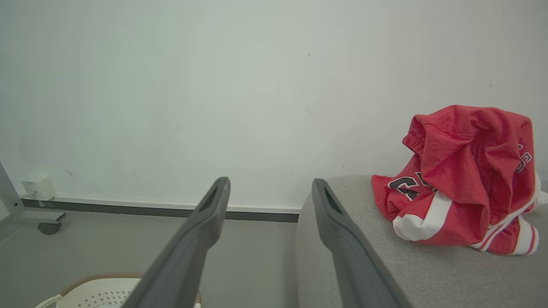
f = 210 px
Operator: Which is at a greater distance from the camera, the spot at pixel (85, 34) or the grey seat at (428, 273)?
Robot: the spot at pixel (85, 34)
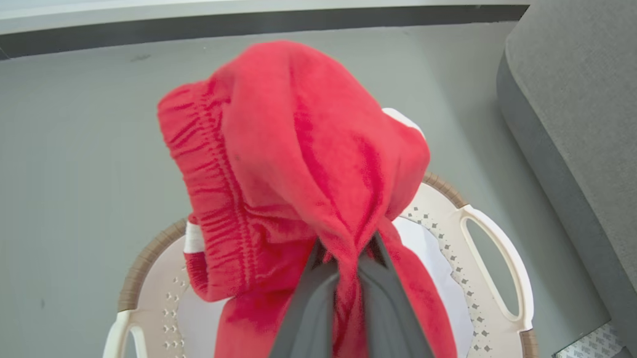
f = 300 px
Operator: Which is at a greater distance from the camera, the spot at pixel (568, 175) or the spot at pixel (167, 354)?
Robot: the spot at pixel (568, 175)
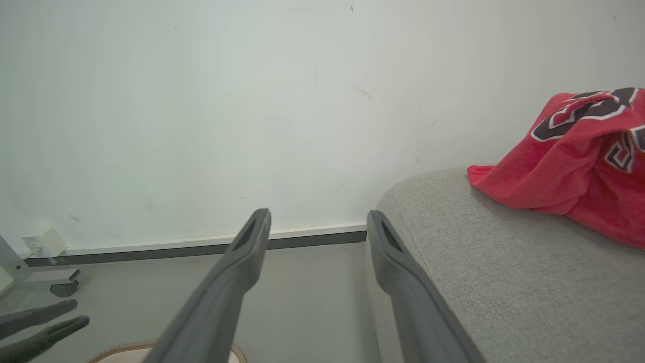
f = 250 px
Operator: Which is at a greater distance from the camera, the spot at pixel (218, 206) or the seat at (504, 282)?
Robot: the spot at pixel (218, 206)
